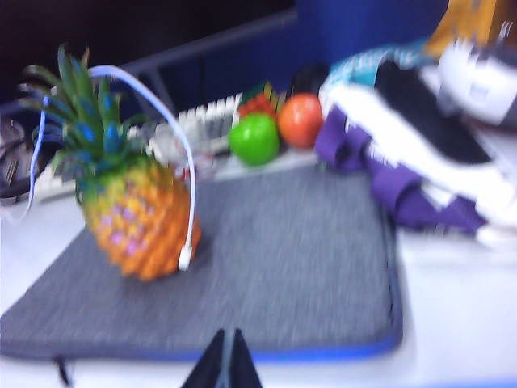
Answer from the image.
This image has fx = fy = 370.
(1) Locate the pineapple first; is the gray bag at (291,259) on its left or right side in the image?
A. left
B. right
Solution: B
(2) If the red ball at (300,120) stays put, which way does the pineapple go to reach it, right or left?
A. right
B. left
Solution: A
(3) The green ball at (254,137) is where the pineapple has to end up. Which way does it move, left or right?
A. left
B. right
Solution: B
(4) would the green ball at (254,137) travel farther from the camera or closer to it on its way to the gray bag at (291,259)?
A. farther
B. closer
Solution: B
